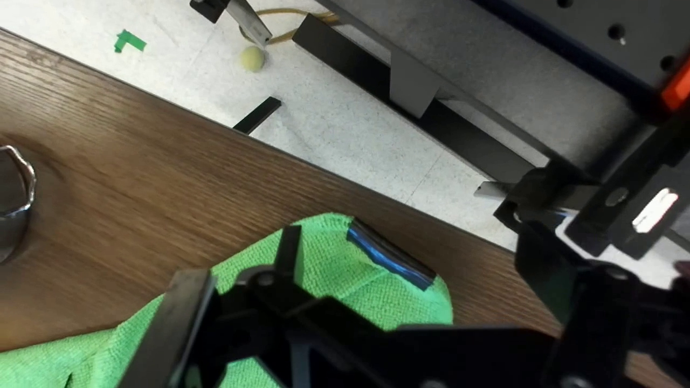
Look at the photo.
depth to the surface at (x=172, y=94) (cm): 100.2
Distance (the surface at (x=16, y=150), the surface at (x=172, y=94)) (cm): 83.0
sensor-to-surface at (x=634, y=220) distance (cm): 14.0
